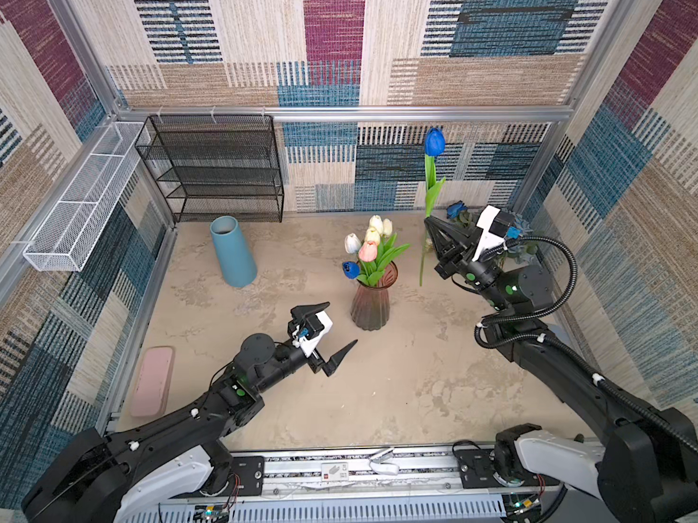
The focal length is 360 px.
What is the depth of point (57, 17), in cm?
76.2
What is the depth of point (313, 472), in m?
0.761
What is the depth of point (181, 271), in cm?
109.1
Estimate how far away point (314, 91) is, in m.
0.946
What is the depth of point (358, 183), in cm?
119.6
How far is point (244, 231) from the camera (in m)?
1.196
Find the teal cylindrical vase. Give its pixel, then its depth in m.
(236, 262), 0.974 m
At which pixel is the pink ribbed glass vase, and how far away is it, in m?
(371, 306), 0.967 m
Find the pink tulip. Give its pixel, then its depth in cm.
(368, 251), 73.3 cm
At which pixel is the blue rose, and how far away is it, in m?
(455, 208), 1.195 m
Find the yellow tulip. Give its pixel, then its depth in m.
(372, 234), 0.747 m
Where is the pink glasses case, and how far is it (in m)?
(156, 366), 0.874 m
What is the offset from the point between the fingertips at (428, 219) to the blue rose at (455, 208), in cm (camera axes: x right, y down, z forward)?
23.3, -8.0, 52.6
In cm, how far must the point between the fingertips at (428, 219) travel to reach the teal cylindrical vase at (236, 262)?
53.9
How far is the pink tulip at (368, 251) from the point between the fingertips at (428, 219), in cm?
13.7
